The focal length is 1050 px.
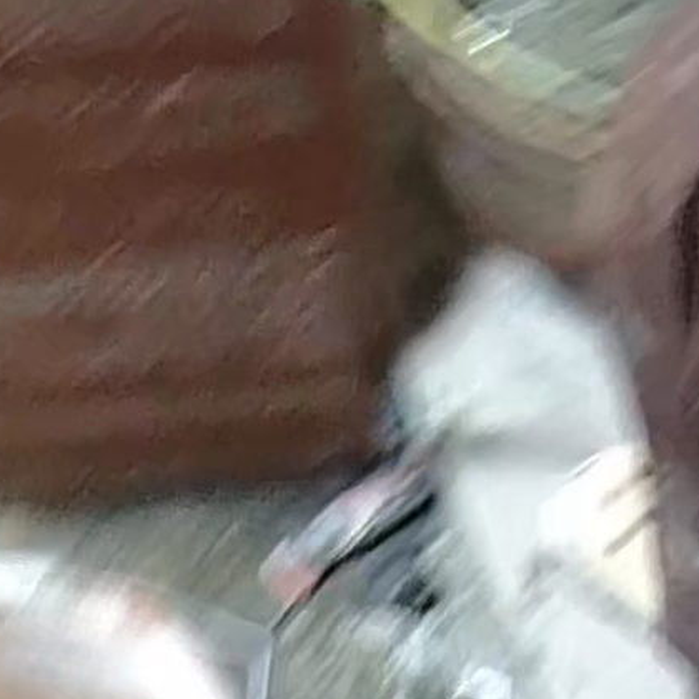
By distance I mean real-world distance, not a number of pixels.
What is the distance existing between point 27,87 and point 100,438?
0.905ft

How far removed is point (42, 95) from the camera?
0.353m

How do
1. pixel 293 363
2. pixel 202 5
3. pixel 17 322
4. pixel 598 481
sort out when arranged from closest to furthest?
pixel 202 5 < pixel 17 322 < pixel 293 363 < pixel 598 481

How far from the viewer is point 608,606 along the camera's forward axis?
0.603 metres

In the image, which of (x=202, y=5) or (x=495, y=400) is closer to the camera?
(x=202, y=5)

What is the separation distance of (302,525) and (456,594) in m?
0.100

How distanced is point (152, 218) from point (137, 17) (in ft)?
0.371

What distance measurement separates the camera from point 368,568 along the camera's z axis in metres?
0.641

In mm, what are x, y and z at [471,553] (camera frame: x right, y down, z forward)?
(72, 121, 642)

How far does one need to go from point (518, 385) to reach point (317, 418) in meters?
0.131

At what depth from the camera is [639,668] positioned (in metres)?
0.604

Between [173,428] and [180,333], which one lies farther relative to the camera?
[173,428]

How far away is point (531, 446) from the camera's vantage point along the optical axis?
2.119 ft

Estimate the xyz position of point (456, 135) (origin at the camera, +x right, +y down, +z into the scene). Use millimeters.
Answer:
(50, -102, 507)

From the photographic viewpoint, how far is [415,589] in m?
0.640

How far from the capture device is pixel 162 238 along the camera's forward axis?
43.7 centimetres

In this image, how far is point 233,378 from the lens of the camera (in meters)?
0.548

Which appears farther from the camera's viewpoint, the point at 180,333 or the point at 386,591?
the point at 386,591

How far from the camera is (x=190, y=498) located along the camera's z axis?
650mm

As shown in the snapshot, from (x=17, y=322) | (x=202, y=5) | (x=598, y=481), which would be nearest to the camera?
(x=202, y=5)

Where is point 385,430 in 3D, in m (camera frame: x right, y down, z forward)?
(0.021, 0.049, 0.650)

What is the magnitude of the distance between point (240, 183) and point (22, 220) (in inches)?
3.53

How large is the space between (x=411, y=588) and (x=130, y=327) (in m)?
0.254
